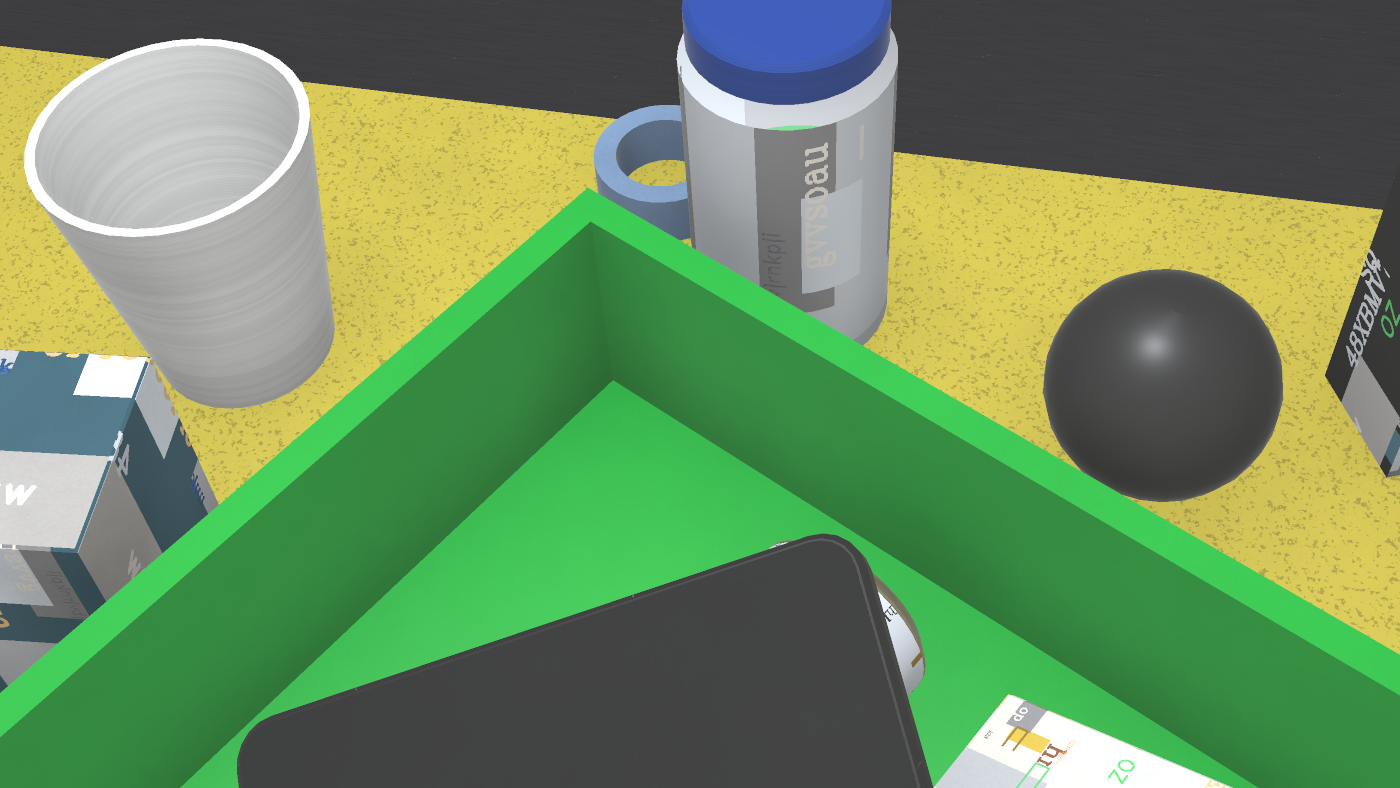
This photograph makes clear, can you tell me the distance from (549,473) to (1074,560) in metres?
0.167

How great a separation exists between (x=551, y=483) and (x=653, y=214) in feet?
0.348

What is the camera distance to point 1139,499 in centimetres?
51.3

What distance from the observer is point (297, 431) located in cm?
56.4

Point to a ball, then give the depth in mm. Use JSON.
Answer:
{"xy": [1163, 385], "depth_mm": 483}

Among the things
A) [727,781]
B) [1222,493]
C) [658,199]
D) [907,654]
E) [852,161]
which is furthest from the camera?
[658,199]

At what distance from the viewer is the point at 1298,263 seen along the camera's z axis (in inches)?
23.08

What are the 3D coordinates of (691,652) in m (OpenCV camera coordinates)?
(-0.002, 0.056, 0.389)

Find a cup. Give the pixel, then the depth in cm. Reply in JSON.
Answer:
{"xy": [182, 162], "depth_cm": 56.7}

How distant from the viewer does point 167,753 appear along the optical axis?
0.474 meters

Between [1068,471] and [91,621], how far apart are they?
0.242 metres

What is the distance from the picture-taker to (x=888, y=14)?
1.577ft

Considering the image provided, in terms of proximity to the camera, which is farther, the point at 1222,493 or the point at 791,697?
the point at 1222,493

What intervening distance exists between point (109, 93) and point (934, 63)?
133.8 centimetres

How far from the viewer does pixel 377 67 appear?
6.002 feet

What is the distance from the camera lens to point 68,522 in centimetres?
44.8

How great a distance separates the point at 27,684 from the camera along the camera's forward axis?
16.75 inches

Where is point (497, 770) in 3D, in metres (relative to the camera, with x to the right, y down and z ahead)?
(-0.044, 0.083, 0.395)
